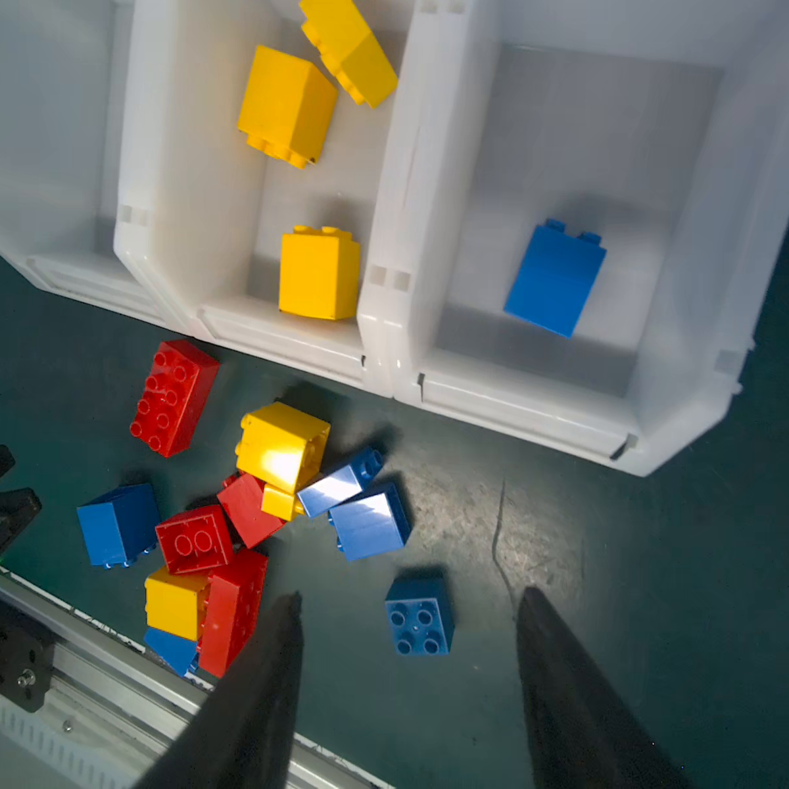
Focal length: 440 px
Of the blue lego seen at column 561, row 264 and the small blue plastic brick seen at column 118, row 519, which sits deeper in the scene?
the small blue plastic brick
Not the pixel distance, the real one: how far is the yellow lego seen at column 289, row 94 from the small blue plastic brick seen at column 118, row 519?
about 10.3 inches
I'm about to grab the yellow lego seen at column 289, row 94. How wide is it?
about 1.7 inches
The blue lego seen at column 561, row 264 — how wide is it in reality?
about 1.2 inches
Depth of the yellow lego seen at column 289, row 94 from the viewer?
about 8.5 inches
